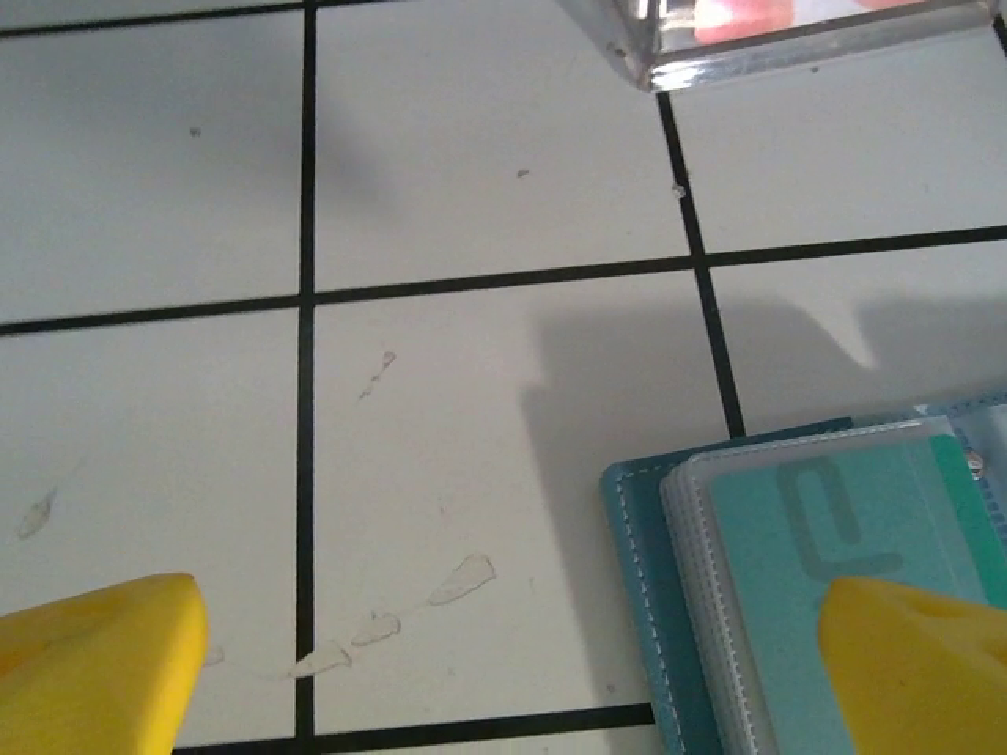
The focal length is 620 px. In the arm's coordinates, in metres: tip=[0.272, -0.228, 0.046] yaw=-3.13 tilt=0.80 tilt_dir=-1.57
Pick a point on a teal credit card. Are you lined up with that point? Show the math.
Teal credit card: at (889, 511)
Where the gripper would land, going straight down: (506, 605)
Gap right in the picture ≈ 0.077 m
Gap up in the picture ≈ 0.017 m
Picture right, in the arm's axes = (cos(yaw), sin(yaw)) = (cos(-3.13), sin(-3.13)) = (-1.000, -0.012)
Picture up, in the arm's axes = (-sin(yaw), cos(yaw)) = (0.012, -1.000)
Move = gap right × picture right + gap up × picture up = 0.077 × (-1.000, -0.012) + 0.017 × (0.012, -1.000) = (-0.077, -0.018) m
Target = tip + move = (0.272, -0.228) + (-0.077, -0.018) = (0.195, -0.246) m
Distance to move = √((-0.077)² + (-0.018)²) = 0.079 m
Lined up (within 0.02 m)? 0.079 ≥ 0.02, so no
